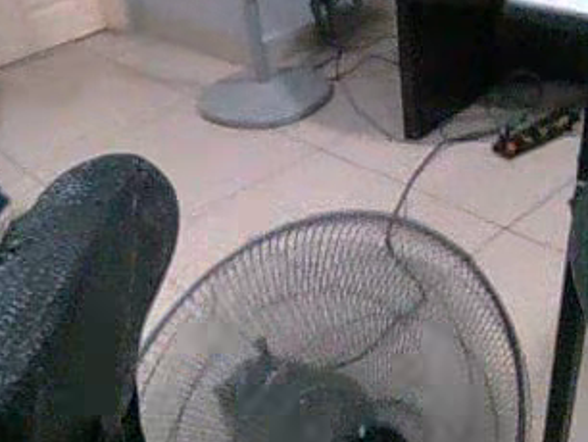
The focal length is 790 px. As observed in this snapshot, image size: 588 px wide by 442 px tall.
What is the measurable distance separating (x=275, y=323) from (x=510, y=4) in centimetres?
35.7

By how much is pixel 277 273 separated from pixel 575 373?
0.325 m

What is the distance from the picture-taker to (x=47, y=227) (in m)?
0.077

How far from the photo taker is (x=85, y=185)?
86 mm

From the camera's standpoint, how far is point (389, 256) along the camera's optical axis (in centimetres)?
73.8

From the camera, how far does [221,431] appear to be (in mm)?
748

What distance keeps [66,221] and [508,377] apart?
2.363ft

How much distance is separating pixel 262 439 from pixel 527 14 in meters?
0.442

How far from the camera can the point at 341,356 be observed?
76.4 cm

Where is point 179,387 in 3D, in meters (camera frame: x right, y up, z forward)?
(-0.102, -0.147, 0.728)

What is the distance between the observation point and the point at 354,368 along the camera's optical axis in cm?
76.2

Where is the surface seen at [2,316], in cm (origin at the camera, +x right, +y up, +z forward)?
(-2.4, -0.8, 6.7)

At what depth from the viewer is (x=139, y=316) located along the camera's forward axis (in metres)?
0.090

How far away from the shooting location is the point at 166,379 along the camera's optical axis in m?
0.717

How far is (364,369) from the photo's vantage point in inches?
29.96

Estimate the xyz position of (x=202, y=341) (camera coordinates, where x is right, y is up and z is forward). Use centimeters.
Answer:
(-8.2, -10.7, 72.8)
